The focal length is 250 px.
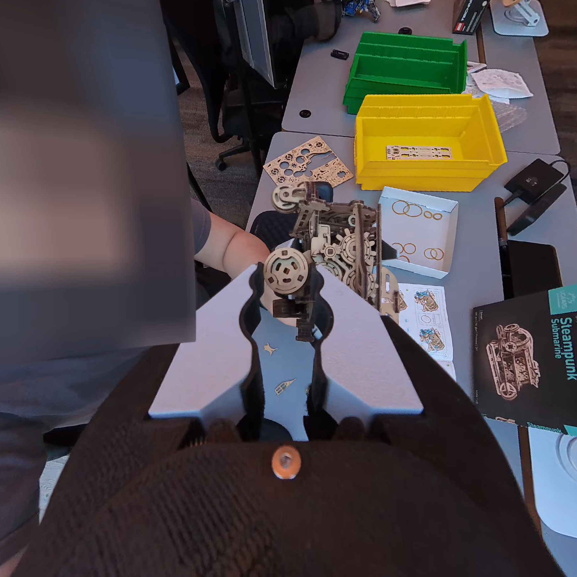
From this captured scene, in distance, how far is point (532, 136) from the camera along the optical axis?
2.192ft

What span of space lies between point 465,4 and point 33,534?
4.918 ft

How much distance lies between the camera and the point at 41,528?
0.150 ft

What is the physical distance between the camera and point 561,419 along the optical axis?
1.060ft

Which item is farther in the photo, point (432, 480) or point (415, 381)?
point (415, 381)

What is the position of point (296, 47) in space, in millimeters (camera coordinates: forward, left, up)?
(863, -28, 828)

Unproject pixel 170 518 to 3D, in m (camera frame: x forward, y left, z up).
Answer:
(0.043, 0.020, -0.039)

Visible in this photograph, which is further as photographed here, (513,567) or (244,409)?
(244,409)

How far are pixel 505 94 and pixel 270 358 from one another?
3.190ft

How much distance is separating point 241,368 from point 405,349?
2.04 inches

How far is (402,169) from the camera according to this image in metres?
0.553

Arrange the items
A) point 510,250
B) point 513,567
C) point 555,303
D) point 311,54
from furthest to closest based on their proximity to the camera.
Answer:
1. point 311,54
2. point 510,250
3. point 555,303
4. point 513,567

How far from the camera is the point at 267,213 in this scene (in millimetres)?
605

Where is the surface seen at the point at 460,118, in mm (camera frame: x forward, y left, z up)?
(627, -432, 426)

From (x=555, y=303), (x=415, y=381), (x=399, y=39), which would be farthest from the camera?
(x=399, y=39)

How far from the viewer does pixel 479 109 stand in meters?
0.597

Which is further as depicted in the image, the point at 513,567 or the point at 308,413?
the point at 308,413

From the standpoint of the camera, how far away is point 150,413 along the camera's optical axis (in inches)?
2.49

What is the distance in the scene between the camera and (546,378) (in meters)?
0.352

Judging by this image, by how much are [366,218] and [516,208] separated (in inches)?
25.99

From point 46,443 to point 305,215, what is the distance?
25.96 inches

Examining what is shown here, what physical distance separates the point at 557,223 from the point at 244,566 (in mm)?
836

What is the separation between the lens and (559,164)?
0.623 meters
